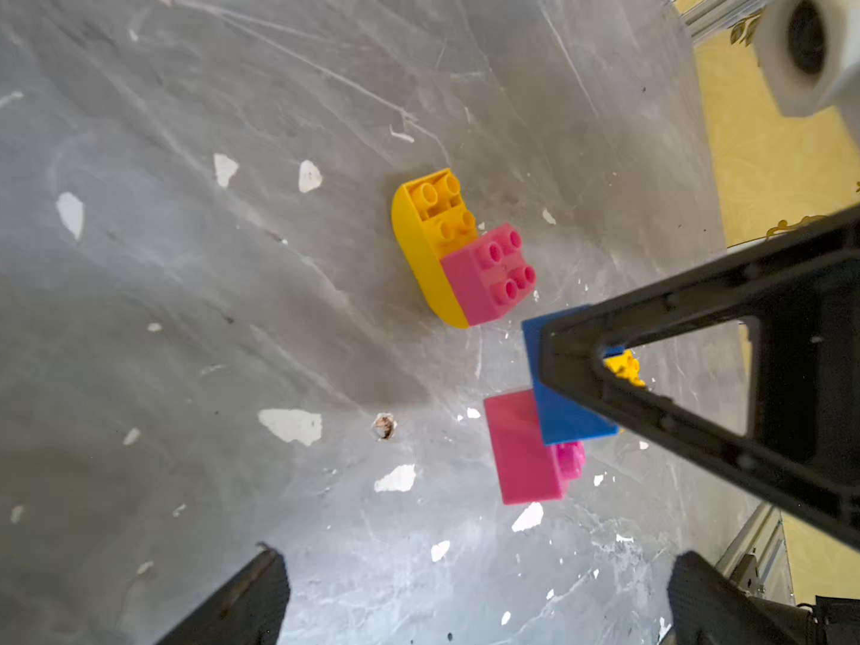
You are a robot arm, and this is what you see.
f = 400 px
Question: to point at the pink brick located at 491,277 how must the gripper move in left right and up down
Tell me briefly.
Answer: Move the gripper 8 mm to the right and 37 mm up.

Question: Quick check: fingertips to the pink brick located at 491,277, along the approach axis, how far? Tell me briefly.
Answer: Approximately 99 mm.

